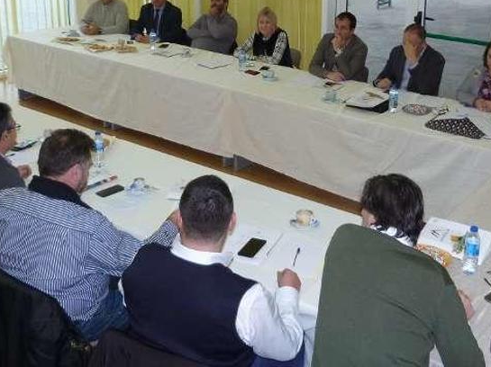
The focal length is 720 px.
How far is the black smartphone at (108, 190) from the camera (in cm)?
343.3
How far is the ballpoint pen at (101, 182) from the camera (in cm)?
353.3
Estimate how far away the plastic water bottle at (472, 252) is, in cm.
276.0
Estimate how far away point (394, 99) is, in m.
4.754
